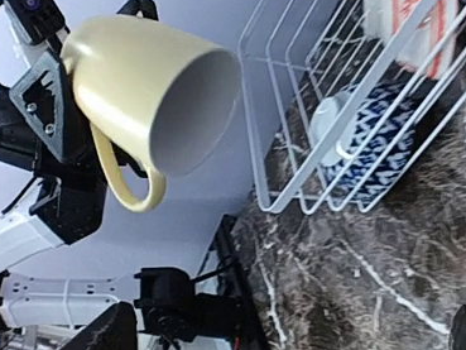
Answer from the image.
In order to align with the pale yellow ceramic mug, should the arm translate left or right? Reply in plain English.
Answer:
From the hand's current position, the pale yellow ceramic mug is to the left.
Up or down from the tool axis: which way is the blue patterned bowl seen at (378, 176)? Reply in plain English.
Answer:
To aim directly at the blue patterned bowl seen at (378, 176), the end effector must shift, in its own frame, down.
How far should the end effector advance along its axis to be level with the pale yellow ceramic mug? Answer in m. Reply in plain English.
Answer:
The approach depth from the fingertips to the pale yellow ceramic mug is about 0.132 m.
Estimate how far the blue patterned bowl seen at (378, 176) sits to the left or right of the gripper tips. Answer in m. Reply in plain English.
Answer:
The left/right displacement of the blue patterned bowl relative to the tool tip is 0.070 m right.
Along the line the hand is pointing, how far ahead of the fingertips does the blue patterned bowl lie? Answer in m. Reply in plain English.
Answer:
In the pointing direction, the distance still to close between the jaws and the blue patterned bowl is 0.236 m.
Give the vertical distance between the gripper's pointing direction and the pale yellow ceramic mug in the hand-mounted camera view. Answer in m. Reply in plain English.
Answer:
In the gripper frame, the vertical correction needed to align with the pale yellow ceramic mug is 0.009 m up.
